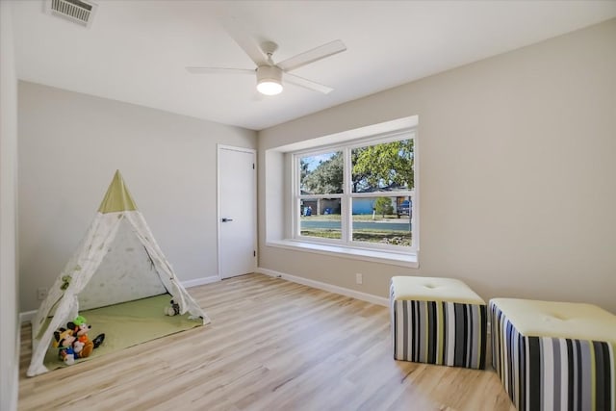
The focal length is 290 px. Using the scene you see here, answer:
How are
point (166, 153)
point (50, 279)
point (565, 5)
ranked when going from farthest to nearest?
1. point (166, 153)
2. point (50, 279)
3. point (565, 5)

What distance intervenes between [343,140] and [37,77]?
136 inches

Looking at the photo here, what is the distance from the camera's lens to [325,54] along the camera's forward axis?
192 cm

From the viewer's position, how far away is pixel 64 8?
6.06 ft

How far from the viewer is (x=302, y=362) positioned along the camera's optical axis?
2160 millimetres

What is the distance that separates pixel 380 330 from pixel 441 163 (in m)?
1.73

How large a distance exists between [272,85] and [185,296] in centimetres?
220

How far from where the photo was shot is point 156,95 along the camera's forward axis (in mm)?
3324

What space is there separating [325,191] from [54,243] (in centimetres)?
342

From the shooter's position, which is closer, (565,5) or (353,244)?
(565,5)

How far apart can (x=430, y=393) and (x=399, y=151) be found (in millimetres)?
2683

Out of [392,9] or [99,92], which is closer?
[392,9]

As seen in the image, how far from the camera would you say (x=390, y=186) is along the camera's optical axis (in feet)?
12.3

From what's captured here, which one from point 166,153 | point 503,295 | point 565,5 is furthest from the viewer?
point 166,153

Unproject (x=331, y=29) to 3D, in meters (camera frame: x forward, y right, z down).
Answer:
(2.10, 0.17, -1.30)

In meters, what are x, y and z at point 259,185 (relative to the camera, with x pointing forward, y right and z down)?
(4.95, -0.84, -0.35)

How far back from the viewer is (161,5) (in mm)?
1834

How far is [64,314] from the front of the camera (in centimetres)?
225

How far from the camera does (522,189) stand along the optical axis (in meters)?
2.38

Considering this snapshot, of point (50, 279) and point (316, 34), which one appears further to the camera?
point (50, 279)

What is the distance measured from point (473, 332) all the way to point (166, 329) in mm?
2649

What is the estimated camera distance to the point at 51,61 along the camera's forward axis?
98.7 inches

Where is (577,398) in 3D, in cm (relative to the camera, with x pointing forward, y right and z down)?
(148, 141, 101)
